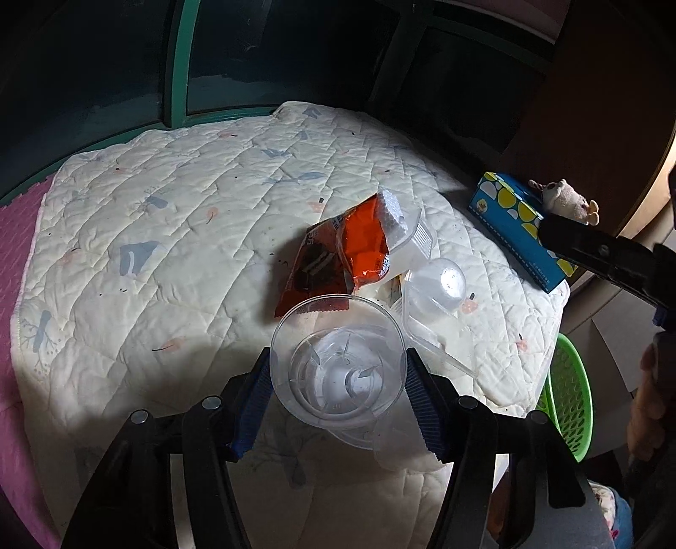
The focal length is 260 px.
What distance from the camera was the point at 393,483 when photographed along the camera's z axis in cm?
13.8

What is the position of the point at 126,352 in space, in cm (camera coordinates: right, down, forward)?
(-15.7, 4.9, 14.3)

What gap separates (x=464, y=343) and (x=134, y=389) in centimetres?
28.5

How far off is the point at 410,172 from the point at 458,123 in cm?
34.8

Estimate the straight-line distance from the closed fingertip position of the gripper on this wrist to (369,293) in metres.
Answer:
0.11

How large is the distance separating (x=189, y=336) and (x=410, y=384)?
0.15 m

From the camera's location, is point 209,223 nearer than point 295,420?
No

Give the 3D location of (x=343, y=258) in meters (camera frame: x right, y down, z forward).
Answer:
(0.005, -0.020, 0.177)

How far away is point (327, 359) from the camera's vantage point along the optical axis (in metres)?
0.12

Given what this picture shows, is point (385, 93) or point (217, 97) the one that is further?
point (385, 93)

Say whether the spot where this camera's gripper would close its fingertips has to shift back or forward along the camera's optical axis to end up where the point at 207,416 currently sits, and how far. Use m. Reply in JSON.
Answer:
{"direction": "back", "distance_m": 0.066}

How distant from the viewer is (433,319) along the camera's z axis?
0.769 ft

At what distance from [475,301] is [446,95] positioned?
2.168ft

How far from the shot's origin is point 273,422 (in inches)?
5.91

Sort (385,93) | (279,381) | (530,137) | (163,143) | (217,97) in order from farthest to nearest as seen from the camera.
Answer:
(385,93)
(217,97)
(530,137)
(163,143)
(279,381)

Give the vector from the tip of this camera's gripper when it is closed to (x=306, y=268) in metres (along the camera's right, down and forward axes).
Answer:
(-0.024, -0.050, 0.080)

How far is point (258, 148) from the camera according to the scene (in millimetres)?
371

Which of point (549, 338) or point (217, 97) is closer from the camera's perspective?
point (549, 338)

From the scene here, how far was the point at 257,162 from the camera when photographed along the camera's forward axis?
34.2cm

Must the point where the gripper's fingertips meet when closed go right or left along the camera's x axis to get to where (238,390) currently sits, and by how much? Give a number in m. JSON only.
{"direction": "left", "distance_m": 0.034}

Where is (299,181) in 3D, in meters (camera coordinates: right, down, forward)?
(-0.051, -0.144, 0.332)

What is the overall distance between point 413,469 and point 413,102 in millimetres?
887

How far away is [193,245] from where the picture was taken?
220 millimetres

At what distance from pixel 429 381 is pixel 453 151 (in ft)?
2.47

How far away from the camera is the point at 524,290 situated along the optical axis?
316mm

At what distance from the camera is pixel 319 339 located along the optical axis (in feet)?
0.40

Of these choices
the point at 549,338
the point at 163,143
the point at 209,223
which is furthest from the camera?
the point at 163,143
